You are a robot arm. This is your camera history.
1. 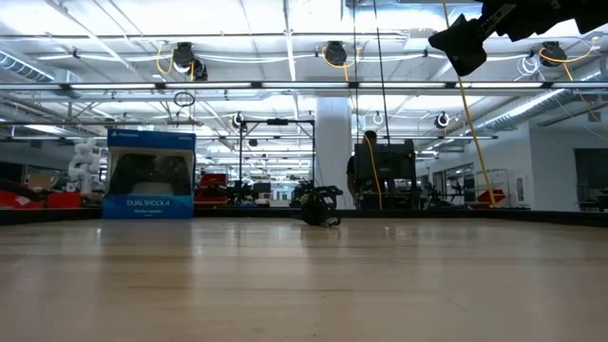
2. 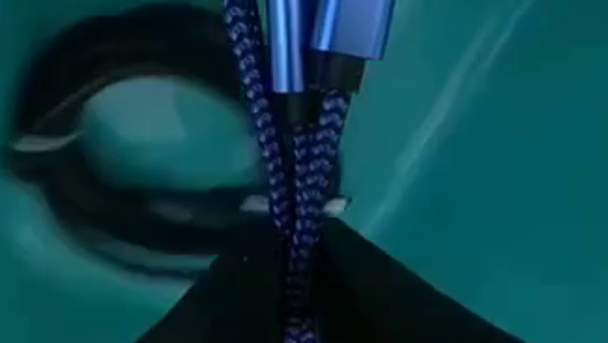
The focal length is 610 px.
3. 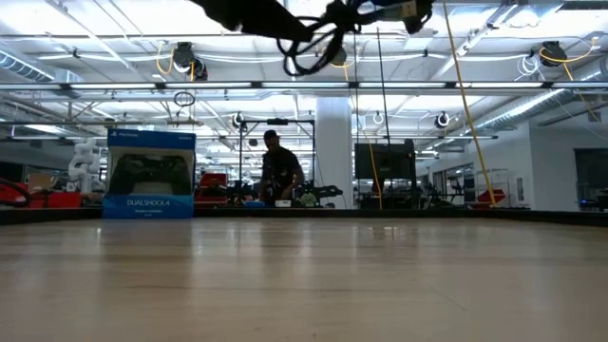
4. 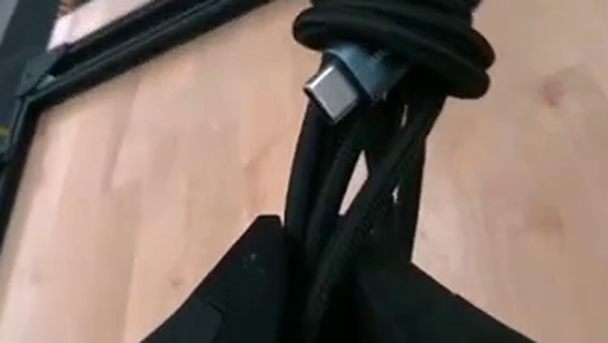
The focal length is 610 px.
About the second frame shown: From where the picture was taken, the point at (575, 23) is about 19.0 cm away.
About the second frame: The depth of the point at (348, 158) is 21.2 cm.
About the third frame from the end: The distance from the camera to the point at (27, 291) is 21.2 cm.
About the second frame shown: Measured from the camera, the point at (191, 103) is 19.3 cm away.
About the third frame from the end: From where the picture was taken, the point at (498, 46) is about 20.1 cm away.
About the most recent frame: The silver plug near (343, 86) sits 9.6 cm from the camera.
